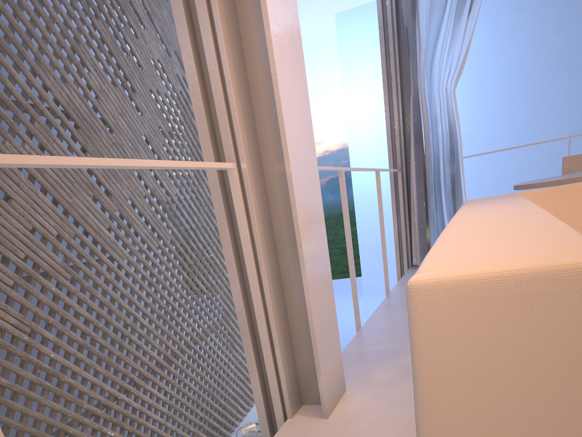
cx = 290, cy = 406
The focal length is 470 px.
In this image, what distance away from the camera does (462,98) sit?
7.17 metres

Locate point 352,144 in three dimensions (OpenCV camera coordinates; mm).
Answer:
(1050, -4464, 7962)

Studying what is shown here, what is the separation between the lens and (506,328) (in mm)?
284

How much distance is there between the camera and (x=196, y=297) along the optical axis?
3.91m

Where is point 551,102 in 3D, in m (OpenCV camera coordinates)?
(3.80, -4.43, 6.83)

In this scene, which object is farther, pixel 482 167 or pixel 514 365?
pixel 482 167

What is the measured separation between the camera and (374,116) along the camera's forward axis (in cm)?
768

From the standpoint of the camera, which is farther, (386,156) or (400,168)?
(386,156)

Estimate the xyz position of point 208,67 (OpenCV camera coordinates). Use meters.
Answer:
(-0.13, -0.54, 0.75)

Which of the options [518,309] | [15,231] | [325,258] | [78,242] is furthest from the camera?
[78,242]

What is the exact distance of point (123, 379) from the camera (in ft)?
9.56

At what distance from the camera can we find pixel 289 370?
0.97 meters

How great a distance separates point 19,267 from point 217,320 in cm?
220

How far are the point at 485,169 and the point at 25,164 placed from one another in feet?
28.0

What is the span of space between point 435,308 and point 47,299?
2.40m

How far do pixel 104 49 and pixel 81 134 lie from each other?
672mm

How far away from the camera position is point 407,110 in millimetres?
2303

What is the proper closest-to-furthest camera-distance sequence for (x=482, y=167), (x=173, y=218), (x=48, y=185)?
(x=48, y=185)
(x=173, y=218)
(x=482, y=167)

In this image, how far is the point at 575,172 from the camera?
2.10 meters

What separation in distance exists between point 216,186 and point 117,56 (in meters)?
2.90

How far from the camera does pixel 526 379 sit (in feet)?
0.96

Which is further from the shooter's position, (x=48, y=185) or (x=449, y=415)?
(x=48, y=185)

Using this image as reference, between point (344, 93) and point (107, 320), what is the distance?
7.08 meters
